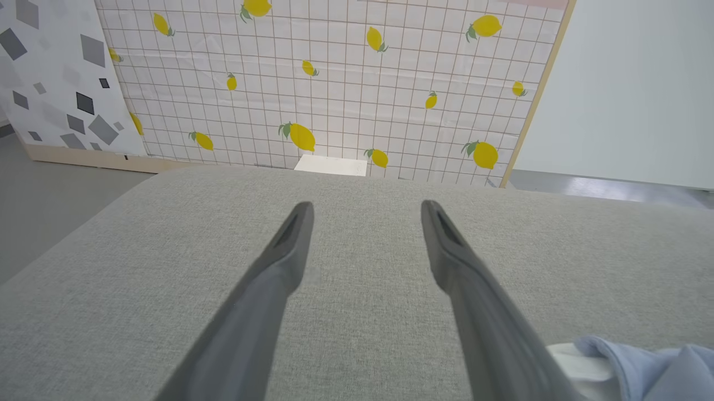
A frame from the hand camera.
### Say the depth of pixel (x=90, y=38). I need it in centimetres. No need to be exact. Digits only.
76

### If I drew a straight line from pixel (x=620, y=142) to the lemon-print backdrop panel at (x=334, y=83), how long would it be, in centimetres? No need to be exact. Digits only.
107

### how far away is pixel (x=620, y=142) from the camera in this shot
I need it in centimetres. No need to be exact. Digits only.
97

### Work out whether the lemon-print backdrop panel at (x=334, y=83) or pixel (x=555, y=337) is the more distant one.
lemon-print backdrop panel at (x=334, y=83)

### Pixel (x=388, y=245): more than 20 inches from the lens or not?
No

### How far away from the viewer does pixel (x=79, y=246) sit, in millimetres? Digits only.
255

